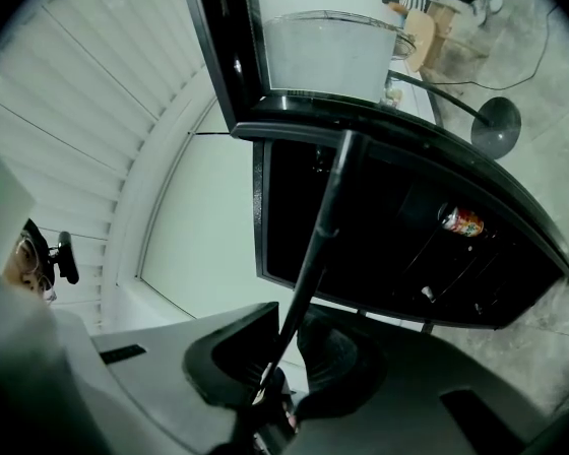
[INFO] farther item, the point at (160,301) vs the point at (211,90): point at (211,90)
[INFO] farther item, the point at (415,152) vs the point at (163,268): point at (163,268)
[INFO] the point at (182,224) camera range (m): 1.24
